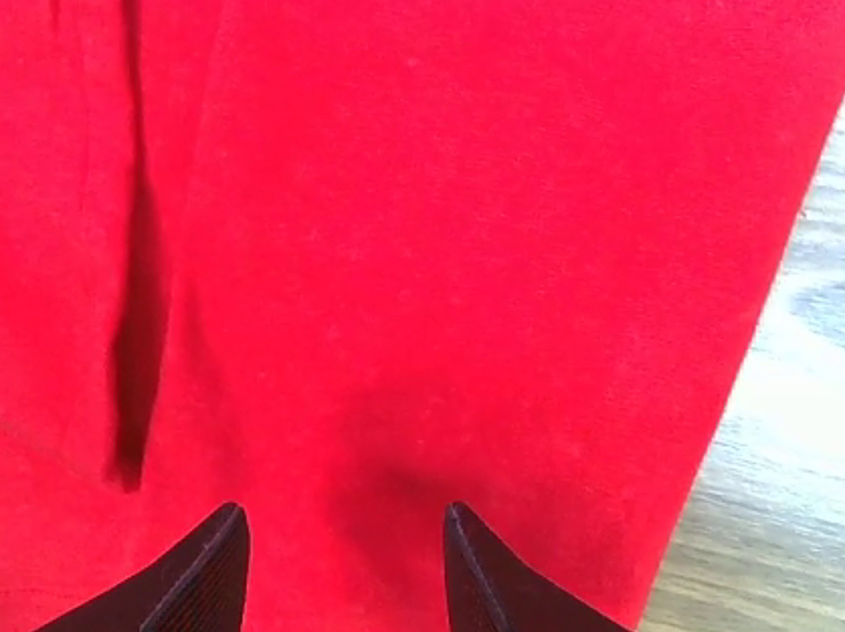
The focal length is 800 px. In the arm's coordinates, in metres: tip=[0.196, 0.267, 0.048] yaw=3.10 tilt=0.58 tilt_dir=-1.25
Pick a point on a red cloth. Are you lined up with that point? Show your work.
Red cloth: at (342, 233)
Where the gripper would land: (373, 467)
Gap right in the image: about -0.005 m
Gap up in the image: about 0.051 m
Image right, in the arm's axes = (cos(yaw), sin(yaw)) = (cos(3.10), sin(3.10)) = (-0.999, 0.042)
Image up, in the arm's axes = (-sin(yaw), cos(yaw)) = (-0.042, -0.999)
Move = gap right * image right + gap up * image up = -0.005 * (-0.999, 0.042) + 0.051 * (-0.042, -0.999) = (0.003, -0.051) m
New position = tip + move = (0.196, 0.267) + (0.003, -0.051) = (0.199, 0.216) m
Distance to move = sqrt(0.003^2 + (-0.051)^2) = 0.051 m
Lined up (within 0.02 m)? 0.051 >= 0.02, so no
